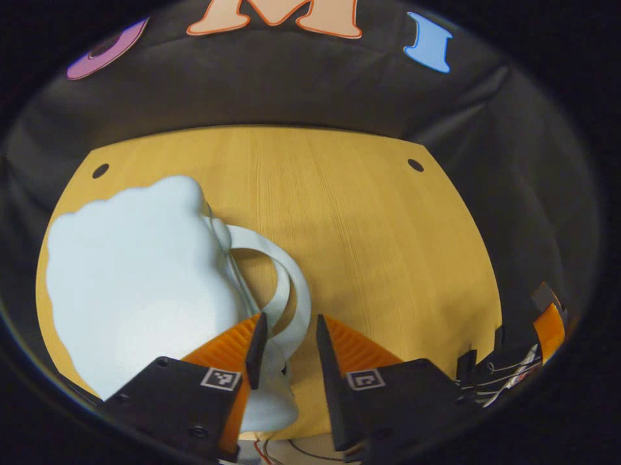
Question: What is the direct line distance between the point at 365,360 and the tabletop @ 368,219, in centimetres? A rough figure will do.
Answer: About 32 cm

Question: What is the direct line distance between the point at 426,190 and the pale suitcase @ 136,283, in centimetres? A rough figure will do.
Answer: About 59 cm

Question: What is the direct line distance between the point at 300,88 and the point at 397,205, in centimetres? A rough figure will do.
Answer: About 37 cm

